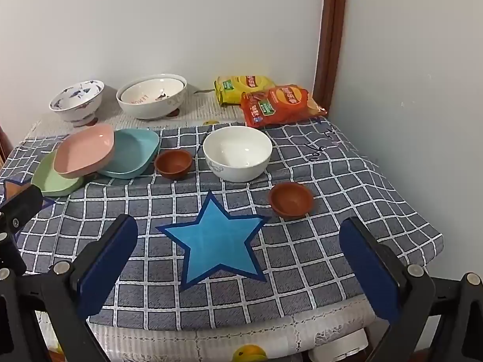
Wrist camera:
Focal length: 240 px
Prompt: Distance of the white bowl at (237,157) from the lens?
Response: 0.467 m.

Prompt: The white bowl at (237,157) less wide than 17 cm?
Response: Yep.

